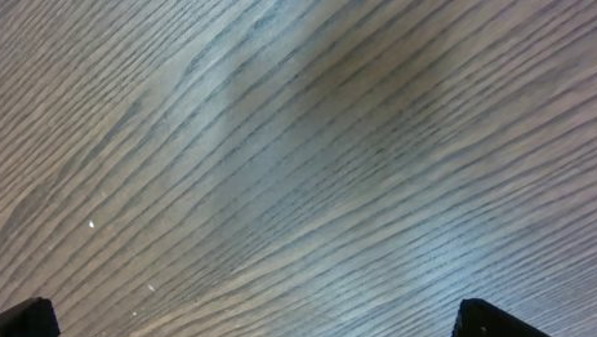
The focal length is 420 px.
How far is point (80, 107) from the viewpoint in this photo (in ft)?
0.761

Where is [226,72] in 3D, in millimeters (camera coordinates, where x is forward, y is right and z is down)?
(224, -40, -52)

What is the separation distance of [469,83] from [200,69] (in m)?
0.141

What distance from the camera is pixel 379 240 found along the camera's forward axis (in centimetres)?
25.6

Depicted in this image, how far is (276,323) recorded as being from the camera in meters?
0.278

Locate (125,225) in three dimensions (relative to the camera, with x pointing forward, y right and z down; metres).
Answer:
(0.257, -0.111, 0.036)

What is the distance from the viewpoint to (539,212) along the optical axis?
24.8 centimetres

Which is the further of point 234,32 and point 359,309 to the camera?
point 359,309

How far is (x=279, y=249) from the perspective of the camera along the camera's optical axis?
0.852 ft

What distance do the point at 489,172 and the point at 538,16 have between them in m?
0.080

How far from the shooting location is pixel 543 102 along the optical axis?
0.227 m

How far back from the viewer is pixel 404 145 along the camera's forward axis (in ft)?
0.775

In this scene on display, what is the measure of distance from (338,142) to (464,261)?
105 millimetres

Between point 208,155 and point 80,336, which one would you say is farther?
point 80,336

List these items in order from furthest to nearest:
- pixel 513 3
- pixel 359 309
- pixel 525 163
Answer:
pixel 359 309 > pixel 525 163 > pixel 513 3

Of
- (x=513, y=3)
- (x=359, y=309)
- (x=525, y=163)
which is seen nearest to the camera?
(x=513, y=3)

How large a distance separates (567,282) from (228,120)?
218 millimetres

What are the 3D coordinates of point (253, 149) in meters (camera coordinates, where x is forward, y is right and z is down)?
(0.238, -0.026, -0.011)

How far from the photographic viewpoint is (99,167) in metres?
0.244

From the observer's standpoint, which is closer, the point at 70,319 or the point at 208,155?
the point at 208,155

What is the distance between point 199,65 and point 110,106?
0.059 meters

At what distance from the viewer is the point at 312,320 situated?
277mm

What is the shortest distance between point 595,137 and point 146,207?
250 mm
